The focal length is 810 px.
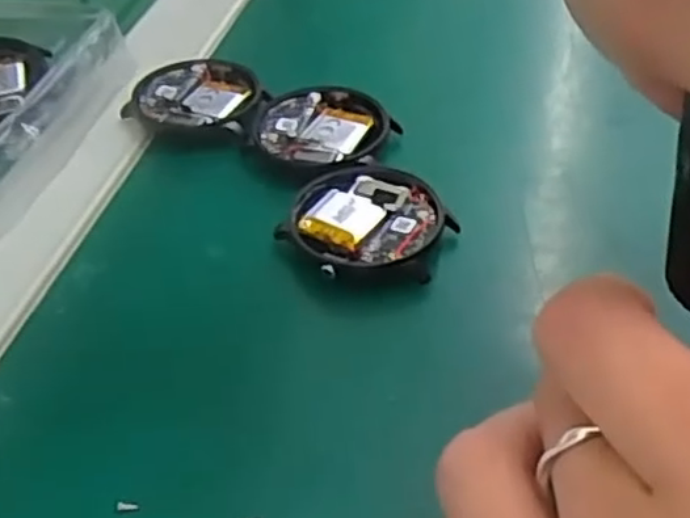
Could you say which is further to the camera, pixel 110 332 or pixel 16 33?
pixel 16 33

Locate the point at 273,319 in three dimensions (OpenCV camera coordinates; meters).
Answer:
(-0.020, 0.017, 0.226)

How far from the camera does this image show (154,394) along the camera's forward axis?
0.206 m

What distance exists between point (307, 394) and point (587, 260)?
90.9cm

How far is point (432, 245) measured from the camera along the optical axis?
0.742 feet

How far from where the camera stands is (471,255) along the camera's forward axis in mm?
1052

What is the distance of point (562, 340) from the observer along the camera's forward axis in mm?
128

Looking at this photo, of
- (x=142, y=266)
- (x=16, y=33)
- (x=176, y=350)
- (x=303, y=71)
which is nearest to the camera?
(x=176, y=350)

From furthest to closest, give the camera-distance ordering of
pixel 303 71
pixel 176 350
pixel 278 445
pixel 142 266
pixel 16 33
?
pixel 303 71, pixel 16 33, pixel 142 266, pixel 176 350, pixel 278 445

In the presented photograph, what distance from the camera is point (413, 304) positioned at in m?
0.228

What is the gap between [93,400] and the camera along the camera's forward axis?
0.204 meters

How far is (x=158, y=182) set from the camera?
10.64 inches

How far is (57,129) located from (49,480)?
0.145 metres

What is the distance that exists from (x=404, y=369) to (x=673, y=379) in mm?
106

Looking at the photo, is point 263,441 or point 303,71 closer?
point 263,441

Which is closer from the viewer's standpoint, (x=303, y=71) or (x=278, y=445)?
(x=278, y=445)

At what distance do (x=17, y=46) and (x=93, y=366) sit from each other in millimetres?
152

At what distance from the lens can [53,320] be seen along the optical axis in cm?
22.6

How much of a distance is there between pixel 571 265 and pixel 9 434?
93.7cm

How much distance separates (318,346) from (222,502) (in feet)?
0.173

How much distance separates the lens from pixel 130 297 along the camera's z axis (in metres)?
0.233

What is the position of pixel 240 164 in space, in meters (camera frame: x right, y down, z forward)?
(-0.035, -0.032, 0.272)

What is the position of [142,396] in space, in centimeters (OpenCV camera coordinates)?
(-5.1, 3.5, 20.5)
